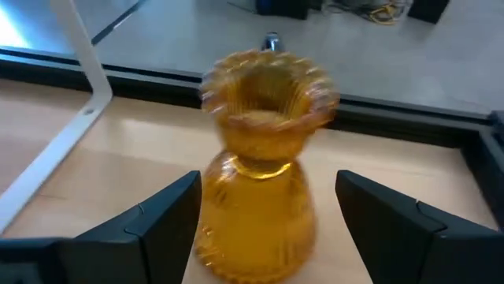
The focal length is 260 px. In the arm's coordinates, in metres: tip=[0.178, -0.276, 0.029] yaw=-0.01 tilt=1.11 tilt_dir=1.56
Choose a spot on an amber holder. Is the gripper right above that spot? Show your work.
Amber holder: at (260, 170)
Going straight down, the gripper lands at: (277, 186)
Offset right in the picture ≈ -0.007 m
Offset up in the picture ≈ 0.000 m
Picture right, in the arm's axes = (cos(yaw), sin(yaw)) = (cos(-0.01), sin(-0.01)) = (1.000, -0.010)
Picture up, in the arm's axes = (-sin(yaw), cos(yaw)) = (0.010, 1.000)
Move = offset right × picture right + offset up × picture up = -0.007 × (1.000, -0.010) + 0.000 × (0.010, 1.000) = (-0.007, 0.000) m
Goal = tip + move = (0.178, -0.276) + (-0.007, 0.000) = (0.171, -0.276) m
Length of the move = √((-0.007)² + 0.000²) = 0.007 m
Lined up (within 0.02 m)? 0.007 < 0.02, so yes
